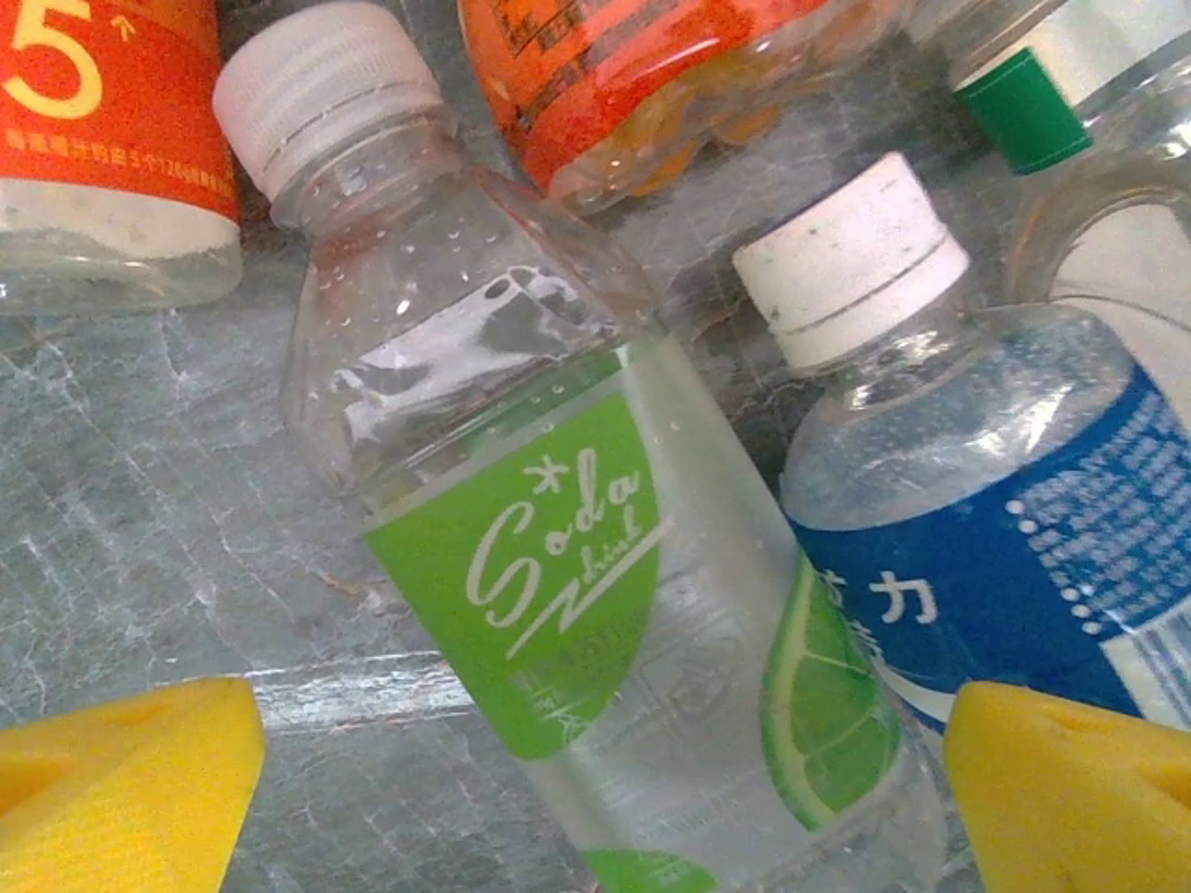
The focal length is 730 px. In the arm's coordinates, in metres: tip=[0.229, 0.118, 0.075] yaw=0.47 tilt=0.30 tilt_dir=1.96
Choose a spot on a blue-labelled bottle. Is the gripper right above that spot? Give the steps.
Blue-labelled bottle: at (1015, 540)
Going straight down, the gripper lands at: (604, 688)
Offset right in the picture ≈ 0.053 m
Offset up in the picture ≈ 0.021 m
Picture right, in the arm's axes = (cos(yaw), sin(yaw)) = (cos(0.47), sin(0.47)) = (0.892, 0.453)
Picture up, in the arm's axes = (-sin(yaw), cos(yaw)) = (-0.453, 0.892)
Move = offset right × picture right + offset up × picture up = 0.053 × (0.892, 0.453) + 0.021 × (-0.453, 0.892) = (0.038, 0.043) m
Goal = tip + move = (0.229, 0.118) + (0.038, 0.043) = (0.267, 0.161) m
Length of the move = √(0.038² + 0.043²) = 0.057 m
Lined up (within 0.02 m)? 0.057 ≥ 0.02, so no
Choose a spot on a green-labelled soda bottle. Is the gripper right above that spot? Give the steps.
Green-labelled soda bottle: at (596, 559)
Going straight down, the gripper lands at: (604, 688)
Offset right in the picture ≈ -0.001 m
Offset up in the picture ≈ 0.018 m
Picture right, in the arm's axes = (cos(yaw), sin(yaw)) = (cos(0.47), sin(0.47)) = (0.892, 0.453)
Picture up, in the arm's axes = (-sin(yaw), cos(yaw)) = (-0.453, 0.892)
Move = offset right × picture right + offset up × picture up = -0.001 × (0.892, 0.453) + 0.018 × (-0.453, 0.892) = (-0.009, 0.016) m
Goal = tip + move = (0.229, 0.118) + (-0.009, 0.016) = (0.220, 0.134) m
Length of the move = √((-0.009)² + 0.016²) = 0.018 m
Lined up (within 0.02 m)? 0.018 < 0.02, so yes
